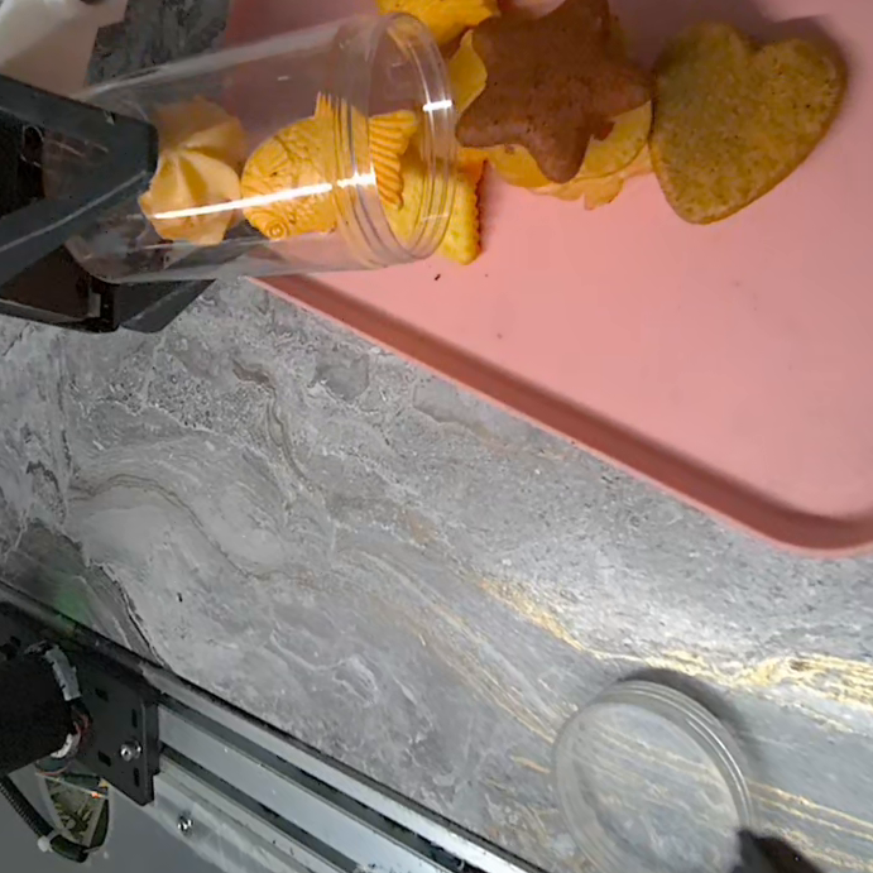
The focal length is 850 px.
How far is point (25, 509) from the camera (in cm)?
59.3
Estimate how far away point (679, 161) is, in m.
0.243
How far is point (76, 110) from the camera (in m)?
0.261
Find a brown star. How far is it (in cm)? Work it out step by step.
Position in the image: (564, 76)
Edge pixels: (458, 139), (622, 49)
Size in the image = √((622 − 458)² + (139 − 49)²) = 187 px
Real size ≈ 5.3 cm
Distance from the camera = focal length × real size / size in the image = 850 × 5.3 / 187 = 24.1 cm
